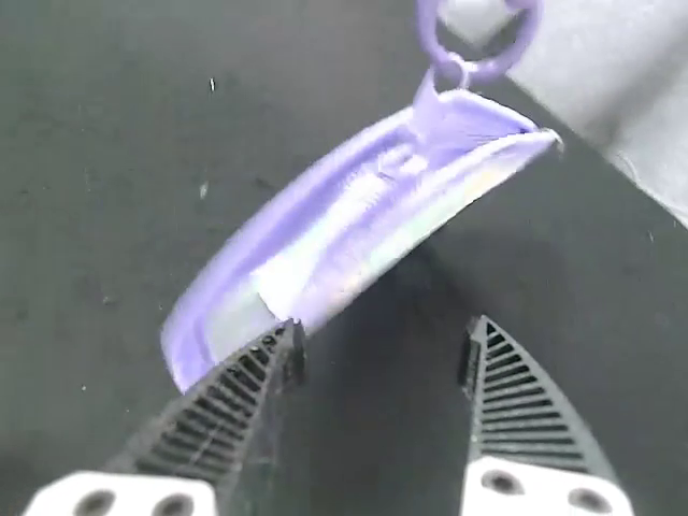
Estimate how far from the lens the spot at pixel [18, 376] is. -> approx. 26.2 centimetres
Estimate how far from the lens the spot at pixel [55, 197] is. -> approx. 32.6 centimetres
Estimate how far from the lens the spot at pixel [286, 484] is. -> approx. 25.7 centimetres
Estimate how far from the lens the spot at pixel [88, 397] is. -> approx. 26.3 centimetres
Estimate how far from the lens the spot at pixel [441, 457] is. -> approx. 27.8 centimetres
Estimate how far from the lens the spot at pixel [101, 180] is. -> approx. 34.0 centimetres
